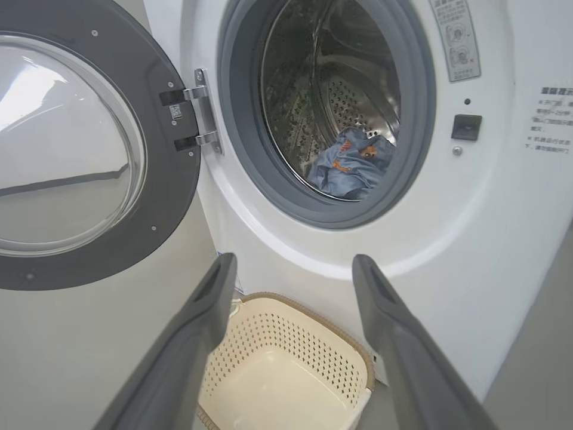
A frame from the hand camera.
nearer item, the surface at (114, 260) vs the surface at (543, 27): the surface at (543, 27)
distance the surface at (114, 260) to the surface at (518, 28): 23 in
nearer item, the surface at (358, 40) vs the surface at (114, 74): the surface at (114, 74)
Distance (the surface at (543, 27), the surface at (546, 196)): 5 in
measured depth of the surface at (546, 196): 9 in
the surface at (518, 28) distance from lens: 8 in
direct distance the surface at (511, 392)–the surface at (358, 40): 29 in
